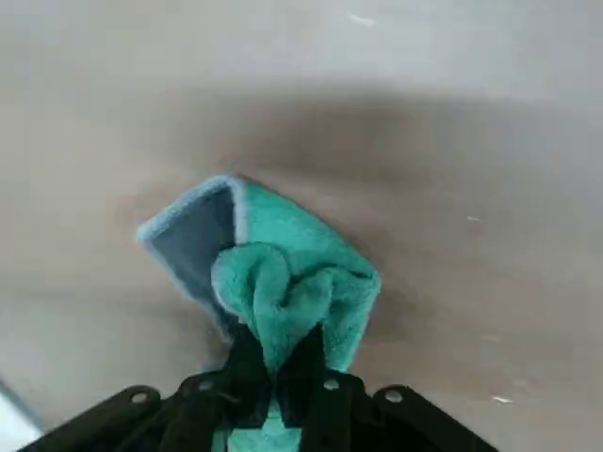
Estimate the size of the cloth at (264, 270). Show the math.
Real span ≈ 10.2 cm
Edge pixels: (179, 197), (356, 349)
Span in pixels = √((356 − 179)² + (349 − 197)²) = 233 px
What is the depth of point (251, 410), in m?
0.11
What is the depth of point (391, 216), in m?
0.15
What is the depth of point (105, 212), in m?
0.17
